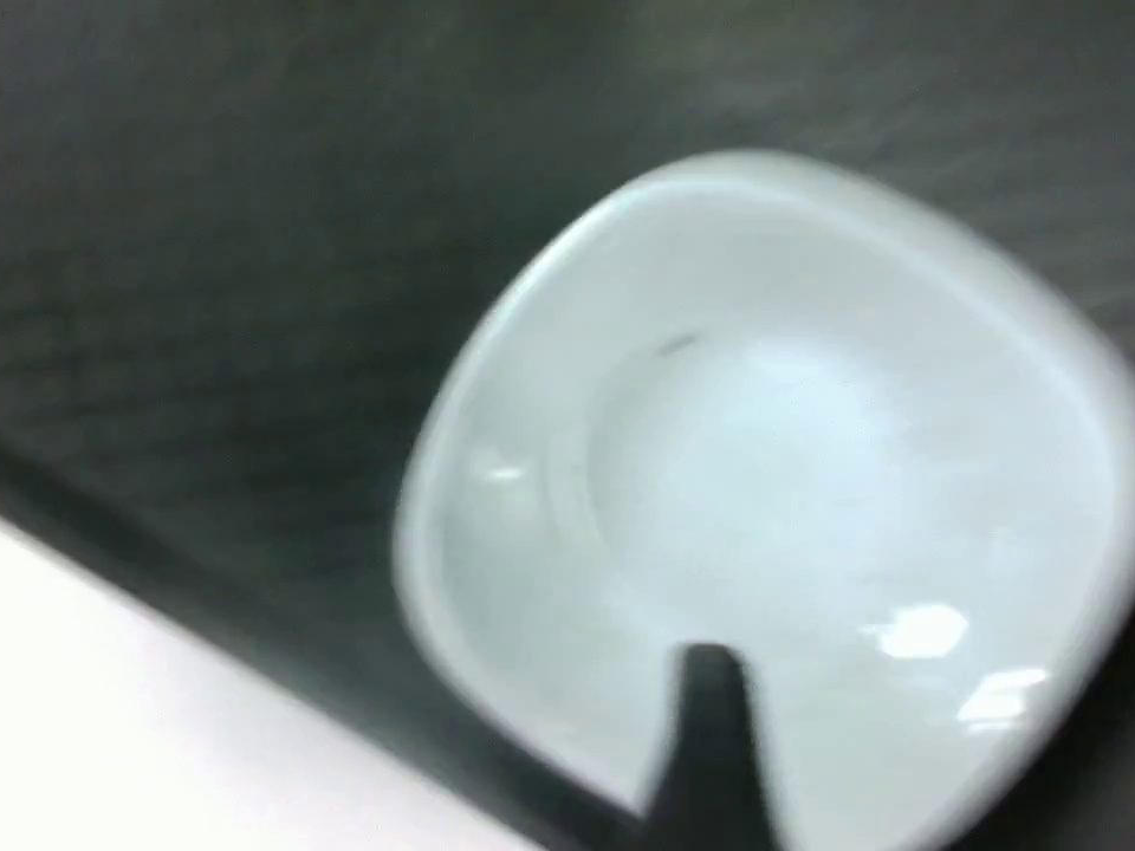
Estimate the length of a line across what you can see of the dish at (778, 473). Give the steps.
Physical span ≈ 13.6 cm
Edge pixels: (602, 793), (956, 226)
Span in the image = √((956 − 602)² + (793 − 226)²) = 668 px
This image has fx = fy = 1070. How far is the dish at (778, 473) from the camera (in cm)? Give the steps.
Depth = focal length × physical span ÷ span in the image = 1070 × 13.6 ÷ 668 = 21.8 cm
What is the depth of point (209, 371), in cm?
22.0
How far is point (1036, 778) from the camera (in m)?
0.224
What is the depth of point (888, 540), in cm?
21.8
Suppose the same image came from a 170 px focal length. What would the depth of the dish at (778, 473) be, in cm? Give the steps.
Depth = focal length × physical span ÷ span in the image = 170 × 13.6 ÷ 668 = 3.5 cm
